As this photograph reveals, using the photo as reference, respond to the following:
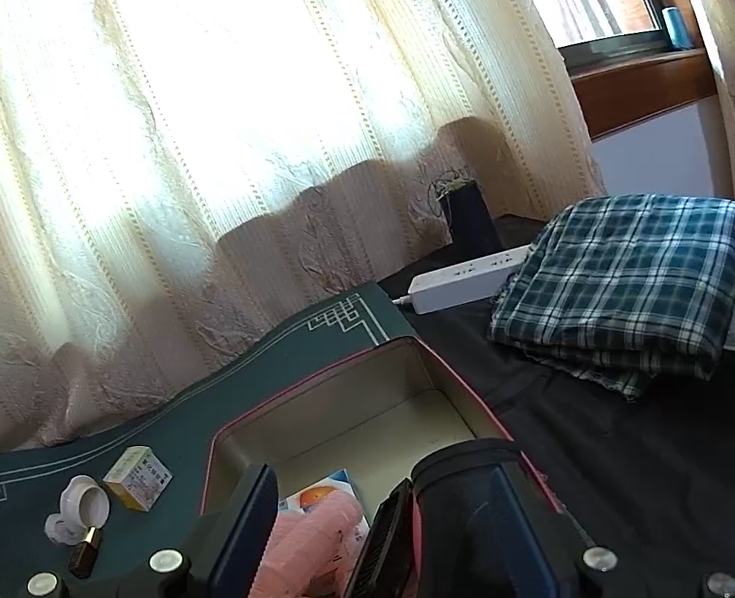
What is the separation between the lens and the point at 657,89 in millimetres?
712

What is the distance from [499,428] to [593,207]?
251 millimetres

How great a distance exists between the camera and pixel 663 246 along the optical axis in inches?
10.43

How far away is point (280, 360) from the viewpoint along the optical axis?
0.523m

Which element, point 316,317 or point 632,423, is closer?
point 632,423

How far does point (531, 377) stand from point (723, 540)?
0.191m

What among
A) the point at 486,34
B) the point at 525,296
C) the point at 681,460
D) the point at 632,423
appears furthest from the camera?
the point at 486,34

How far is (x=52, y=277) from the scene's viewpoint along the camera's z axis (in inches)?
18.99

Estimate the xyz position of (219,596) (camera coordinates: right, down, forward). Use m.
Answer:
(-0.028, 0.054, 0.066)

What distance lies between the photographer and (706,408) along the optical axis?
21.0 cm

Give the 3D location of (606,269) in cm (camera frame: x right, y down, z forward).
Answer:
(17.4, -2.6, 29.5)

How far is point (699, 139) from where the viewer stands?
2.514ft

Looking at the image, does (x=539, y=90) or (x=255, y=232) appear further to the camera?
(x=255, y=232)

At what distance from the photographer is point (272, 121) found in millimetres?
539

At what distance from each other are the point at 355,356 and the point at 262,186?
1.038ft

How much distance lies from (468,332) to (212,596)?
37.2cm

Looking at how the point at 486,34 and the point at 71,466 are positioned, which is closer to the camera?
the point at 486,34

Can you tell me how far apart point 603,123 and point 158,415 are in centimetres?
89.6

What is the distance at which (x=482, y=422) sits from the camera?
244 millimetres

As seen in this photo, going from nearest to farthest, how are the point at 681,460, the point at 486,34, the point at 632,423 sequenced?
the point at 681,460 < the point at 632,423 < the point at 486,34

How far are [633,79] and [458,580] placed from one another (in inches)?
36.45

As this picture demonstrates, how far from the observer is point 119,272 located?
50.0cm

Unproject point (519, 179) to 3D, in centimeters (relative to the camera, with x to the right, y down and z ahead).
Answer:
(20.8, -17.1, 58.4)
